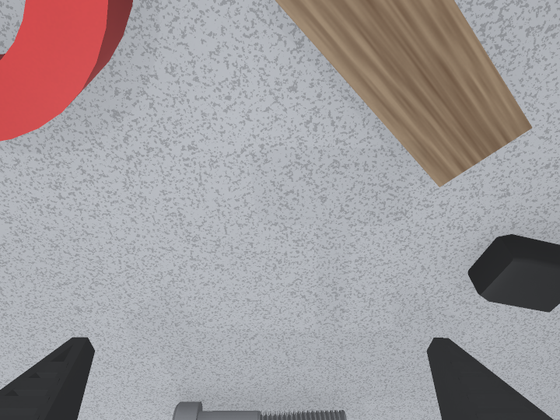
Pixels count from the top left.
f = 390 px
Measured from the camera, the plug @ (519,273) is 16.9 centimeters away.
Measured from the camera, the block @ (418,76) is 11.3 centimeters away.
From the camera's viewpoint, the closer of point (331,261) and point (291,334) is point (331,261).
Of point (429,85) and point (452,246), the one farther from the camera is point (452,246).
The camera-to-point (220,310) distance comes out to 20.9 centimeters.
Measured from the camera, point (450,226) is 17.4 centimeters away.
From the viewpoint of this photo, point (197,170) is 15.3 centimeters away.
